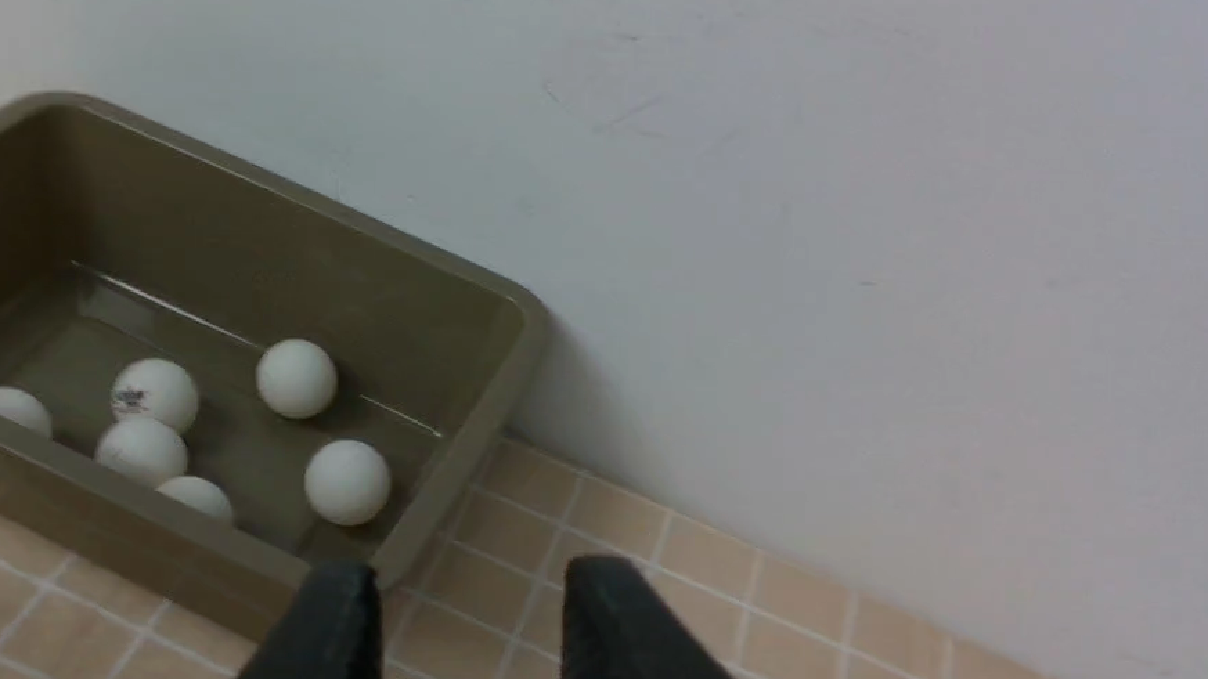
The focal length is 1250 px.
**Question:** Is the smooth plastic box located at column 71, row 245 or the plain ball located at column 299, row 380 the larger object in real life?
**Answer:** The smooth plastic box.

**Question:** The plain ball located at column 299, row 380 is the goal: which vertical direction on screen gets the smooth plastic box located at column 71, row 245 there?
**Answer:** Down.

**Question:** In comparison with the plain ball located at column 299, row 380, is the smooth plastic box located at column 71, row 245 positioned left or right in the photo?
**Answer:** Left.

